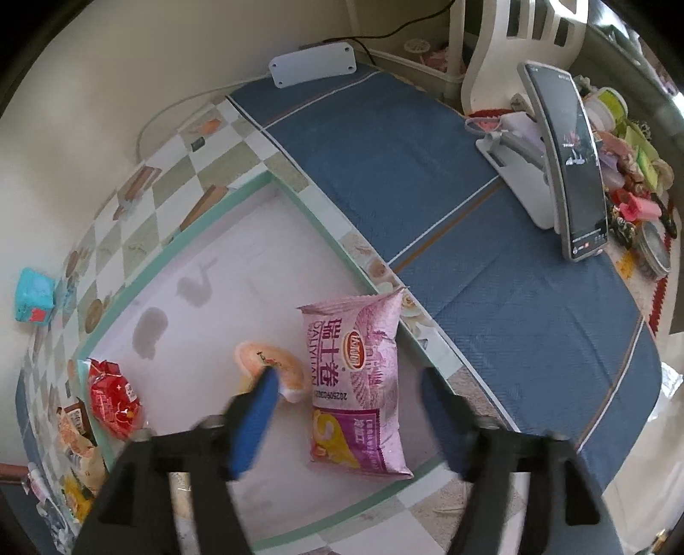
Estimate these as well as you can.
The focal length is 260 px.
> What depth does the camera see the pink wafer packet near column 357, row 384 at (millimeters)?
The pink wafer packet near column 357, row 384 appears at a camera distance of 118 millimetres.
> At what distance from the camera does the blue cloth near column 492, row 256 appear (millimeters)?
The range from the camera to the blue cloth near column 492, row 256 is 174 millimetres.
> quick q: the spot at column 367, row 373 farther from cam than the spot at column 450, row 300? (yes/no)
No.
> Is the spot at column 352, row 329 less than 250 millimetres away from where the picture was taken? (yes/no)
Yes.
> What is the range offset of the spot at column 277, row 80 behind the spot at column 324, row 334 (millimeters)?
How much farther the spot at column 277, row 80 is than the spot at column 324, row 334 from the camera: 132 millimetres.
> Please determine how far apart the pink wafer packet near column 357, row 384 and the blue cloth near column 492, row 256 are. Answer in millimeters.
The actual distance between the pink wafer packet near column 357, row 384 and the blue cloth near column 492, row 256 is close to 138 millimetres.
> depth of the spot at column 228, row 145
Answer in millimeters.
The spot at column 228, row 145 has a depth from the camera of 245 millimetres.
